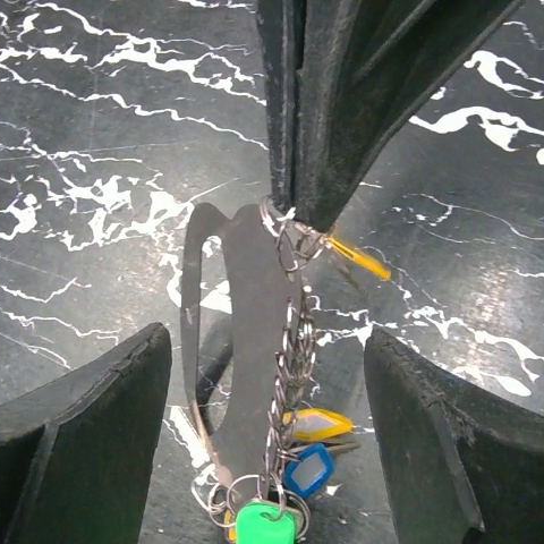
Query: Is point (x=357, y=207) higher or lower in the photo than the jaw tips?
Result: Point (x=357, y=207) is higher in the photo.
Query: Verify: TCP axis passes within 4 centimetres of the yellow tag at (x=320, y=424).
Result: no
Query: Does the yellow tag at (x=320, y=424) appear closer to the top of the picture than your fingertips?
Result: No.
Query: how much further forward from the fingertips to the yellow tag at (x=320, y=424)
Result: 1.2 centimetres in the pointing direction.
